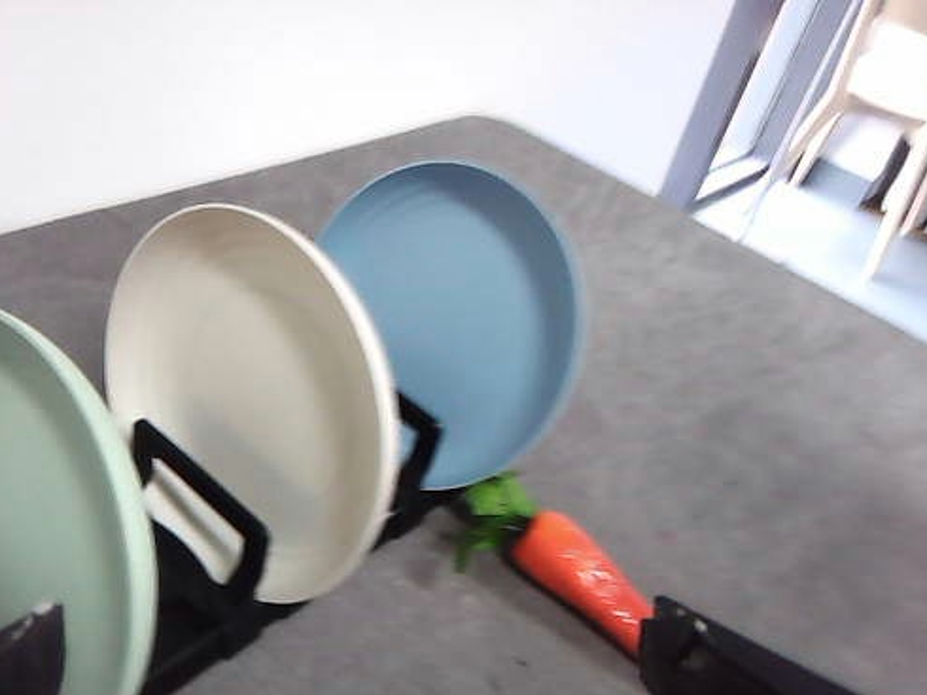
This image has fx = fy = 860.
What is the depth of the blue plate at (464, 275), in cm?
54.6
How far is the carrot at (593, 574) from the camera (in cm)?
53.4
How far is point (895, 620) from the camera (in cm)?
55.7
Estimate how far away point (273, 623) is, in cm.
47.9
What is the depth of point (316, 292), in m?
0.39
